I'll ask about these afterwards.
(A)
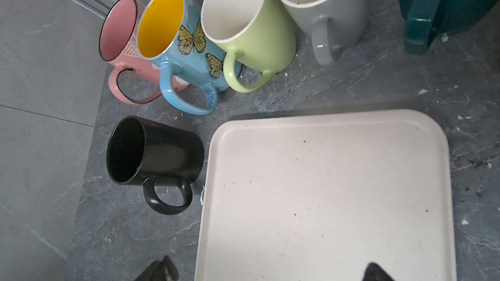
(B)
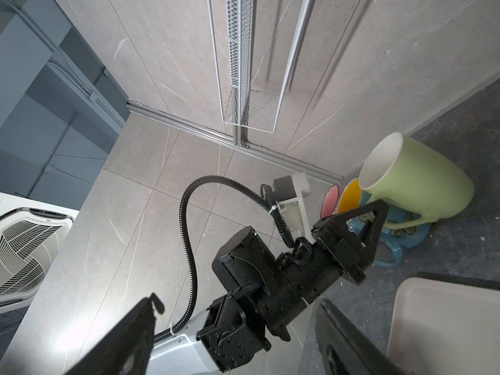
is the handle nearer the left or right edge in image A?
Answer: Left
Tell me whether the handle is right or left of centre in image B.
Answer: Right
